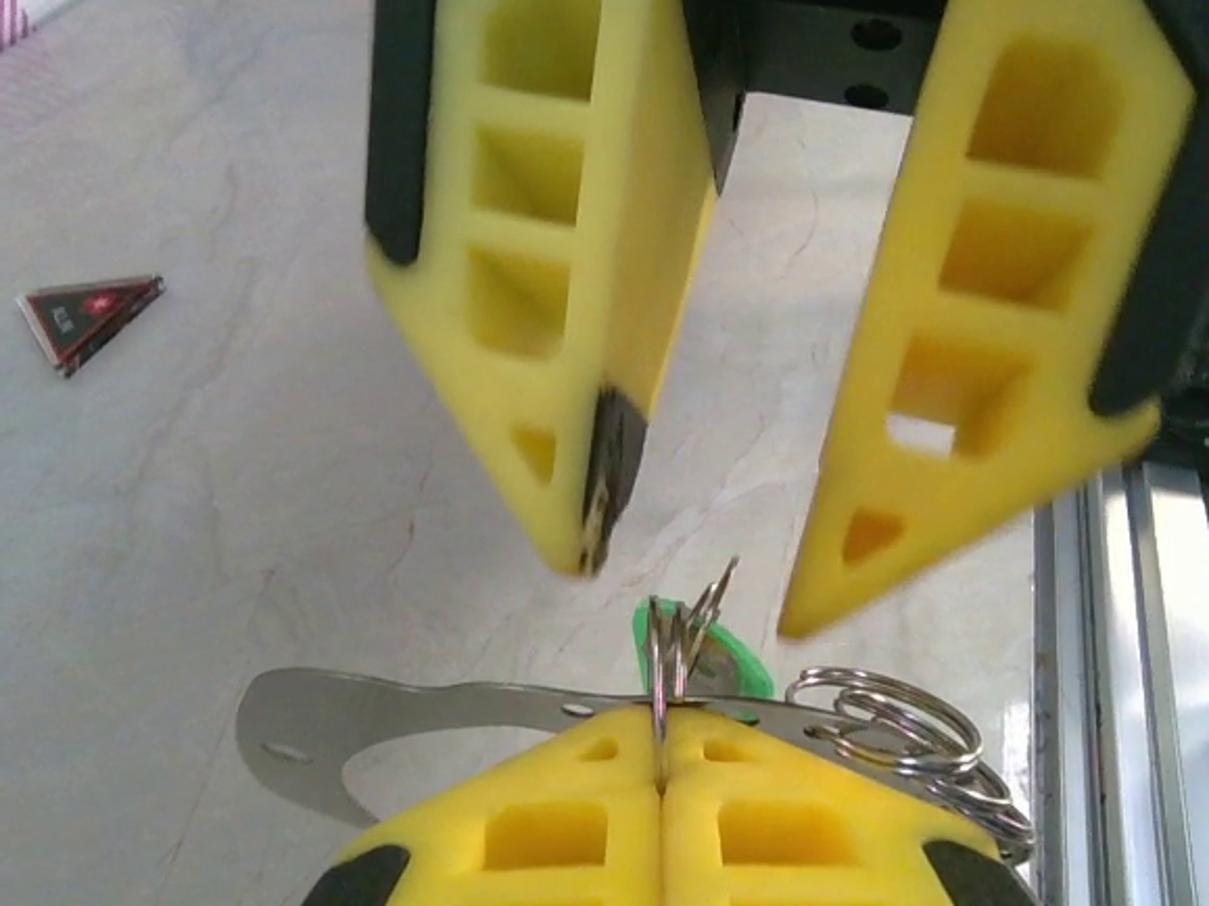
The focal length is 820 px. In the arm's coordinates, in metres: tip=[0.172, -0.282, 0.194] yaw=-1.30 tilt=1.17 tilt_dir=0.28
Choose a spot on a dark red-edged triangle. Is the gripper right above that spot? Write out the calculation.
Dark red-edged triangle: pixel (88, 316)
Spot straight below the gripper: below the picture
Error right in the picture: about -0.279 m
Error up in the picture: about 0.273 m
Picture right, in the arm's axes = (cos(yaw), sin(yaw)) = (cos(-1.30), sin(-1.30)) = (0.267, -0.964)
Picture up, in the arm's axes = (-sin(yaw), cos(yaw)) = (0.964, 0.267)
Move = error right * picture right + error up * picture up = -0.279 * (0.267, -0.964) + 0.273 * (0.964, 0.267) = (0.189, 0.342) m
New position = tip + move = (0.172, -0.282) + (0.189, 0.342) = (0.361, 0.060) m
Distance to move = sqrt(0.189^2 + 0.342^2) = 0.391 m
Lined up (within 0.02 m)? 0.391 >= 0.02, so no
